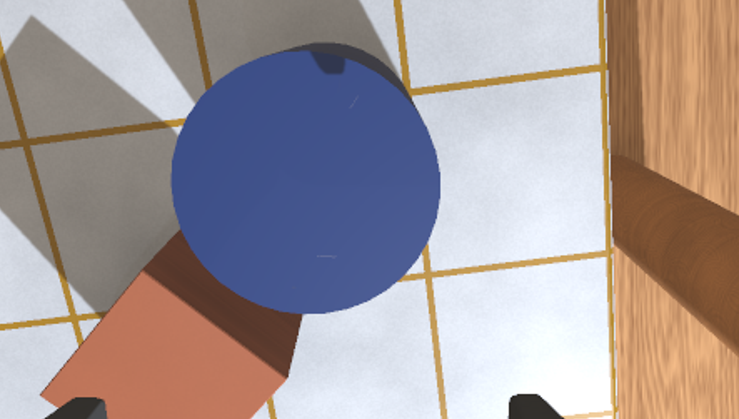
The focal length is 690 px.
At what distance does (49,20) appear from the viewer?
19.0 cm

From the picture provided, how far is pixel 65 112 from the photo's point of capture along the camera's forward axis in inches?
7.74

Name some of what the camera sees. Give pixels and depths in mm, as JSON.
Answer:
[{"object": "cylinder", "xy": [307, 179], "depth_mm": 135}, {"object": "cube", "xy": [179, 364], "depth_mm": 168}]

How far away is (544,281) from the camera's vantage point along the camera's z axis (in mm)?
209

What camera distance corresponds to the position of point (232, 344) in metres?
0.167

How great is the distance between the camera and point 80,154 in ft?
0.655

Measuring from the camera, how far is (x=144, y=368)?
0.553 ft

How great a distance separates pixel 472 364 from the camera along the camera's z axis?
0.216m

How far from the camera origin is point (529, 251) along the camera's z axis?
0.678 feet

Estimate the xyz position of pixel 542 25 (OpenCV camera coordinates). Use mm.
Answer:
(48, -50, 190)
